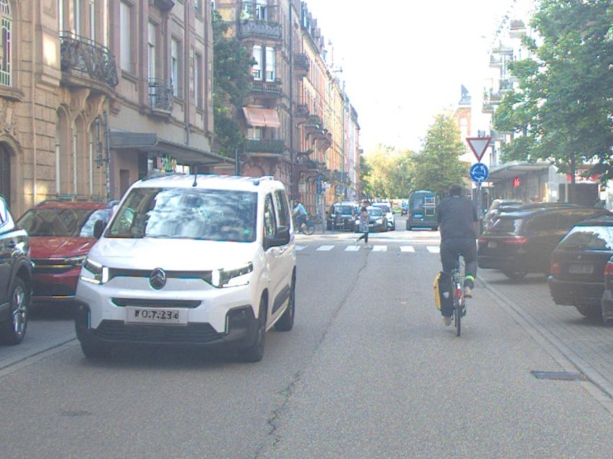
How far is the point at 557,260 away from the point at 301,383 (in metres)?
6.38

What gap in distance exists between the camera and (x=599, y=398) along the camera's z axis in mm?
8989

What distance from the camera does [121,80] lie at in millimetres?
31010

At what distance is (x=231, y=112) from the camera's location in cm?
6800

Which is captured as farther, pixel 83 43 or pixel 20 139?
pixel 83 43

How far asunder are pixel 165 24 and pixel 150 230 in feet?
83.4

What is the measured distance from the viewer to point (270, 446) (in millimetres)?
7173

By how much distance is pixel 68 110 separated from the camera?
88.2ft

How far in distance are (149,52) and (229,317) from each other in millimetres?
25044

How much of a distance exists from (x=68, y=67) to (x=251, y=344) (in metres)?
16.7

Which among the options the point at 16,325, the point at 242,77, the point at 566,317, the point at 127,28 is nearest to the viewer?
the point at 16,325

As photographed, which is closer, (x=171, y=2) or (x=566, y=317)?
(x=566, y=317)

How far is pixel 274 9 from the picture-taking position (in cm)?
6973

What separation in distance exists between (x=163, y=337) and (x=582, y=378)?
398cm

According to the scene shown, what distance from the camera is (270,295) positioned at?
1141cm

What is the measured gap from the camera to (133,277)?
10.5 metres

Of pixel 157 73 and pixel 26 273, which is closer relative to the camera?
pixel 26 273

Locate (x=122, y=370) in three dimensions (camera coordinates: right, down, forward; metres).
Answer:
(-1.67, 1.24, 10.34)

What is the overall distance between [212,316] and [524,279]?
556 inches

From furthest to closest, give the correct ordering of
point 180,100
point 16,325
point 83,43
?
point 180,100 → point 83,43 → point 16,325

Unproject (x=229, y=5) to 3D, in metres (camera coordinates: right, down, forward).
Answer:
(-4.71, -13.11, 67.98)

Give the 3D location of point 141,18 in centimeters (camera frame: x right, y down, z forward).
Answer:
(-497, -611, 3394)

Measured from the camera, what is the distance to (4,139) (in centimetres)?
2306
